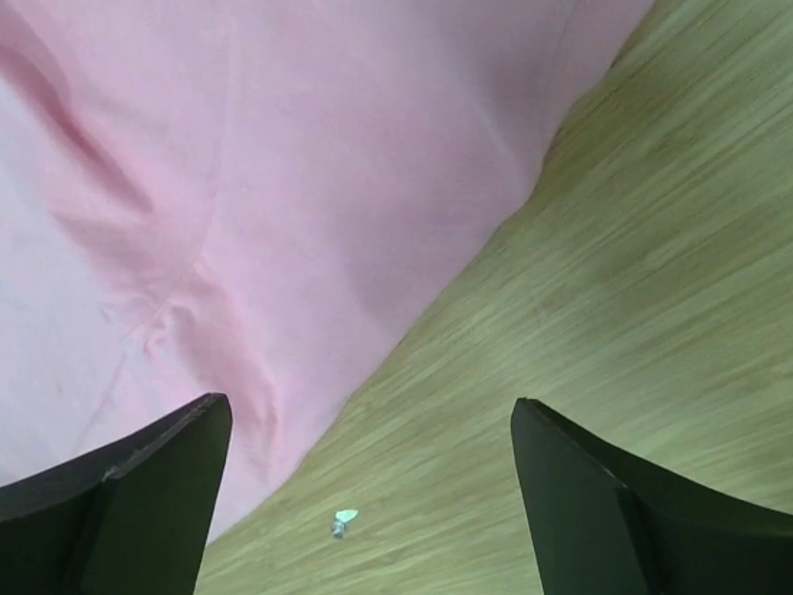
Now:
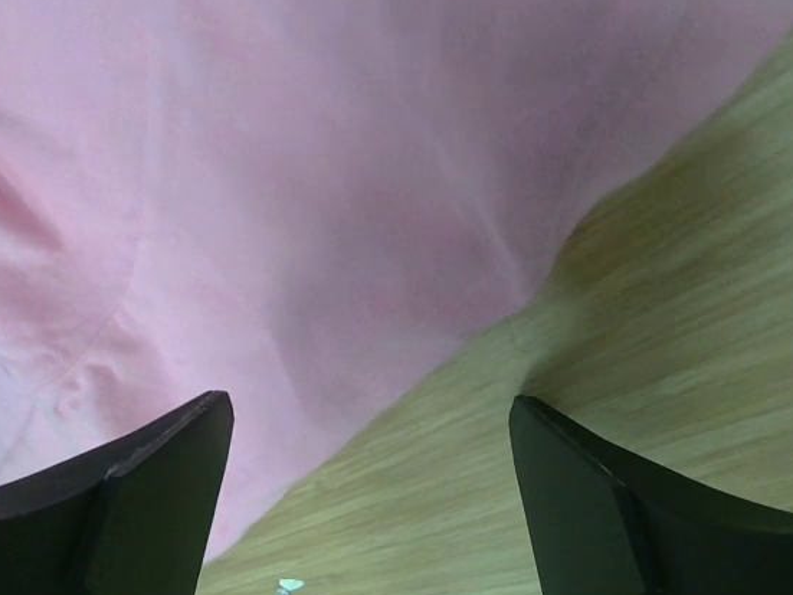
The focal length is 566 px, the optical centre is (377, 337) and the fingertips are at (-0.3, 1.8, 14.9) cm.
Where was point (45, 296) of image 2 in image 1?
[140, 250]
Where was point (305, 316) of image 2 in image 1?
[354, 241]
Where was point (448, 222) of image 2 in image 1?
[460, 136]
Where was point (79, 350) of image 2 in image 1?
[166, 294]
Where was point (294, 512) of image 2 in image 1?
[346, 437]
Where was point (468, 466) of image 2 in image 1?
[497, 363]
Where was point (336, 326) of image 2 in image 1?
[377, 246]
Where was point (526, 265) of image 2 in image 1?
[522, 163]
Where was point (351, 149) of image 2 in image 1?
[383, 88]
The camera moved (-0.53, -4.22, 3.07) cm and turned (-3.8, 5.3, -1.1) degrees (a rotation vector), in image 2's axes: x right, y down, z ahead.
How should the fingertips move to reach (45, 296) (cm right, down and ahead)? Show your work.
Match in image 1: (140, 250)
Lens distortion: small
Corrected for the turn = (140, 250) rotated by (3.8, -5.3, 1.1) degrees = (74, 201)
Shift in y = 201 - 296 = -95 px
Pixels from centre = 201 - 337 = -136 px
Depth = (focal length * move down - pixels from centre * move ahead) / shift = (566 * (-4.22) - (-136) * 3.07) / (-95) = (-2388.52 - (-417.52)) / (-95) = -1971 / (-95) = 20.7 cm
Right of the camera: about -12.3 cm
Down from the camera: about -1.6 cm
From the fingertips = (right, down, depth) - fingertips = (-12.3, -1.6, 20.7) - (-0.3, 1.8, 14.9) = (-12.0, -3.4, 5.8) cm
Between the fingers? no
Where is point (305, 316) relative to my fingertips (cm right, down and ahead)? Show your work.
Match in image 1: (354, 241)
Lens distortion: small
Corrected for the turn = (354, 241) rotated by (3.8, -5.3, 1.1) degrees = (303, 200)
Shift in y = 200 - 316 = -116 px
Pixels from centre = 200 - 337 = -137 px
Depth = (focal length * move down - pixels from centre * move ahead) / shift = (566 * (-4.22) - (-137) * 3.07) / (-116) = (-2388.52 - (-420.59)) / (-116) = -1967.93 / (-116) = 17.0 cm
Right of the camera = (x - centre x) * depth / focal length = (305 - 377) * 17.0 / 566 = -2.2 cm
Down from the camera = (y - centre y) * depth / focal length = (316 - 337) * 17.0 / 566 = -0.6 cm
From the fingertips = (right, down, depth) - fingertips = (-2.2, -0.6, 17.0) - (-0.3, 1.8, 14.9) = (-1.9, -2.4, 2.1) cm
Between the fingers? no
